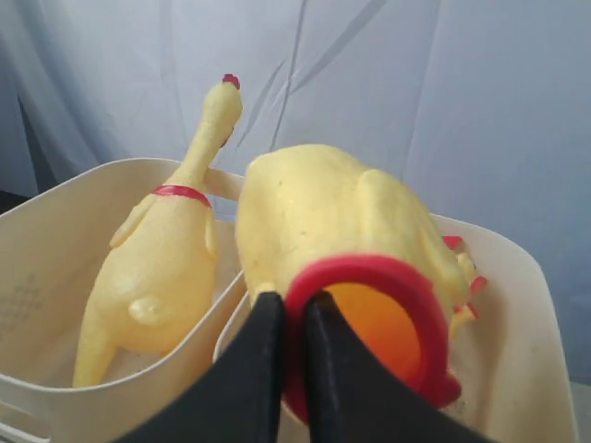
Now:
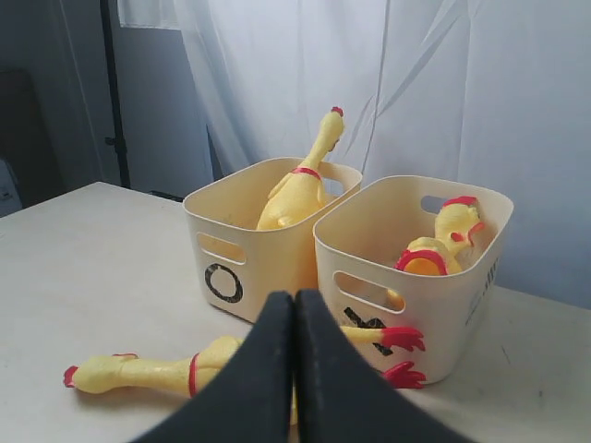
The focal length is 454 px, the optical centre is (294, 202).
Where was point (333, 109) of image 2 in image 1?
[226, 78]
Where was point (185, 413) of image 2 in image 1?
on the gripper
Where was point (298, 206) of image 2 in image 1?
[172, 269]
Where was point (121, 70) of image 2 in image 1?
out of view
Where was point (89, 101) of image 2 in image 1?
out of view
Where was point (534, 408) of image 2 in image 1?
out of view
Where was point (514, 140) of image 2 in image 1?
[492, 142]
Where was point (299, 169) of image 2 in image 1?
[170, 188]
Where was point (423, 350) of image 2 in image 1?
out of view
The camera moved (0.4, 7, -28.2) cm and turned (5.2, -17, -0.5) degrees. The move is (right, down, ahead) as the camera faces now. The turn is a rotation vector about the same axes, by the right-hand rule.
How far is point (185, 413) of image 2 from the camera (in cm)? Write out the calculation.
Same point in image 1: it moves with the camera, so can't triangulate
Estimated depth ≈ 6.7 cm
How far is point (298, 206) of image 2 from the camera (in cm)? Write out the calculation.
Same point in image 1: (172, 269)
Lens distortion: small
With the camera's turn undone = (172, 269) rotated by (-5.2, 17, 0.5) degrees = (308, 309)
Parallax in y = 309 − 206 = 103 px
Pixels from centre = 309 − 202 = 107 px
Depth = (focal length × move down − pixels from centre × move ahead) ÷ parallax = (454 × 7 − 107 × (-28.2)) ÷ 103 = (3178 − (-3017.4)) ÷ 103 = 6195.4 ÷ 103 = 60.1 cm
